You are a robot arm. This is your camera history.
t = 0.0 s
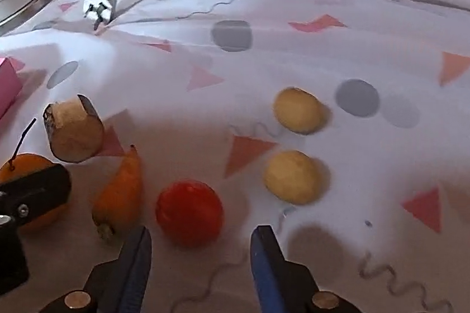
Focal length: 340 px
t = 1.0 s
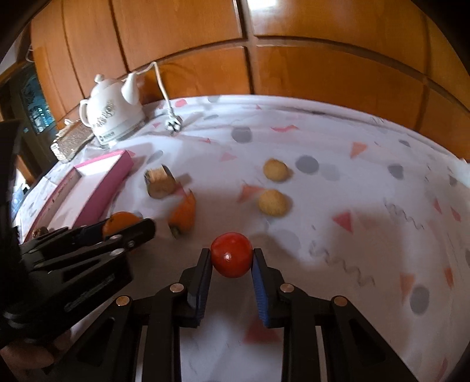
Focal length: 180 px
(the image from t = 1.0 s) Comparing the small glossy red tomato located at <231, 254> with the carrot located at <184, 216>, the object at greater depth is the carrot.
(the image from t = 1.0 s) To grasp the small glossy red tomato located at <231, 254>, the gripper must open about 0.027 m.
